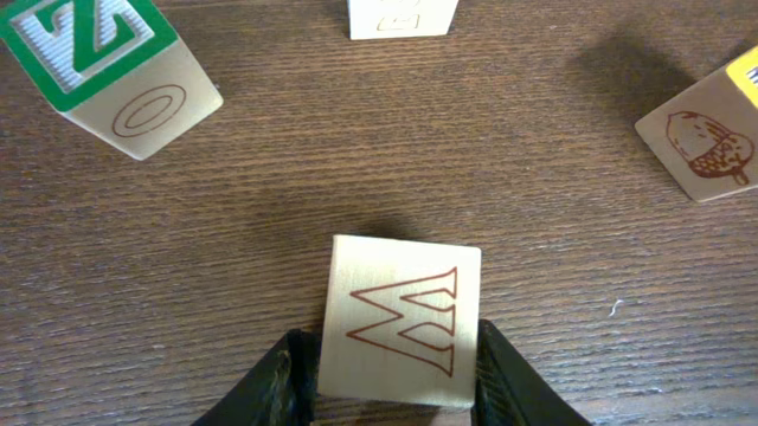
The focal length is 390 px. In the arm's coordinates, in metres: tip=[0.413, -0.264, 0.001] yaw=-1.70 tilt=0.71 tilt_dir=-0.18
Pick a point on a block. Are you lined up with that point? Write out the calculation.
Block: at (398, 344)
Going straight down, the gripper lands at: (375, 349)
Error right in the picture: about 0.005 m
Error up in the picture: about 0.003 m
Picture right, in the arm's axes = (cos(yaw), sin(yaw)) = (cos(-1.70), sin(-1.70)) = (-0.129, -0.992)
Picture up, in the arm's axes = (-sin(yaw), cos(yaw)) = (0.992, -0.129)
Move = error right * picture right + error up * picture up = 0.005 * (-0.129, -0.992) + 0.003 * (0.992, -0.129) = (0.002, -0.005) m
Target = tip + move = (0.413, -0.264) + (0.002, -0.005) = (0.415, -0.269) m
Distance to move = sqrt(0.002^2 + (-0.005)^2) = 0.005 m
Lined up (within 0.02 m)? 0.005 < 0.02, so yes
